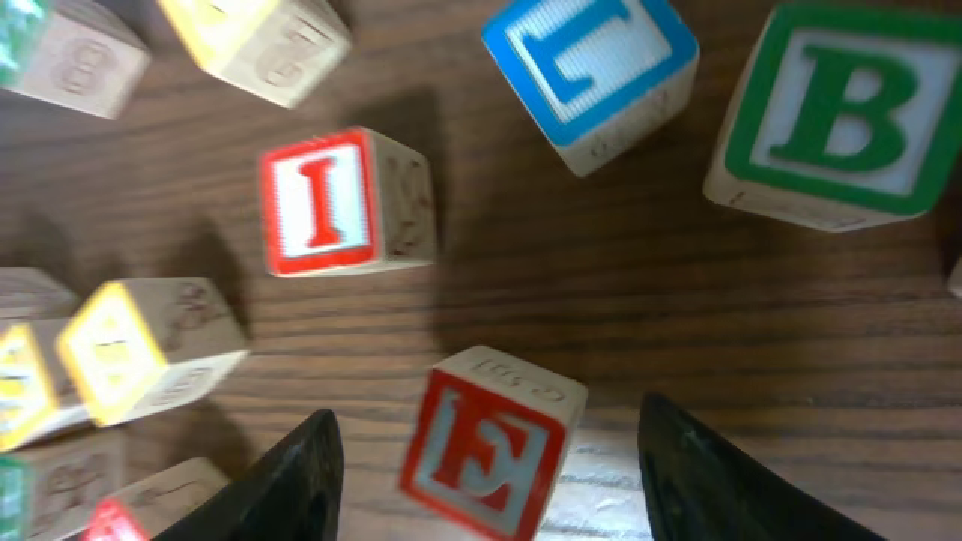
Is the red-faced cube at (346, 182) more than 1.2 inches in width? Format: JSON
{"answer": true}
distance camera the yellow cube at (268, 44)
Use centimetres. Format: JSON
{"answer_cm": 12.2}
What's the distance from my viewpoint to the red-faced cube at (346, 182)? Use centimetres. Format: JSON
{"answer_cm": 10.6}
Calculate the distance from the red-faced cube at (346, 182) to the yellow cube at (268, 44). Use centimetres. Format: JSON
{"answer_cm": 4.7}
